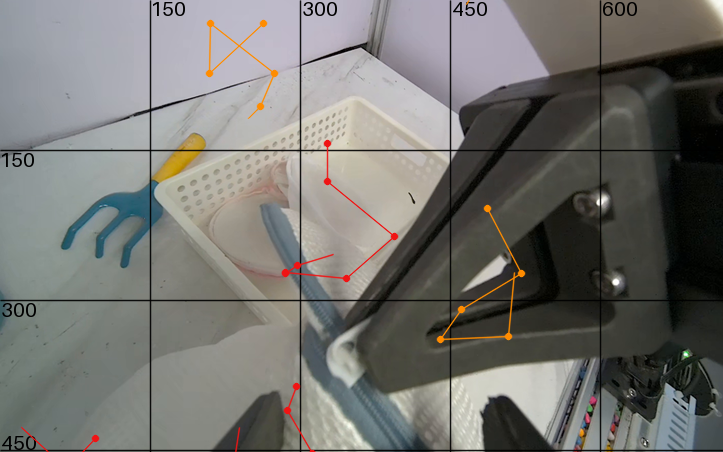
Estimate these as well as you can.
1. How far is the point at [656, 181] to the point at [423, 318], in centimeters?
6.0 centimetres
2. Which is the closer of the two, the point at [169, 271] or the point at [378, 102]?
the point at [169, 271]
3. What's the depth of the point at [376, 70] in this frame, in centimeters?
81.5 centimetres
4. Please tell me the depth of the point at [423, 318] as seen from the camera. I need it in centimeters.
8.1 centimetres
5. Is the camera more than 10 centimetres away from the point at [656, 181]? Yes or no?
no
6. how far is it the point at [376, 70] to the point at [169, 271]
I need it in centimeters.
61.5 centimetres
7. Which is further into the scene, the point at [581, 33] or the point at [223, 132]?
the point at [223, 132]
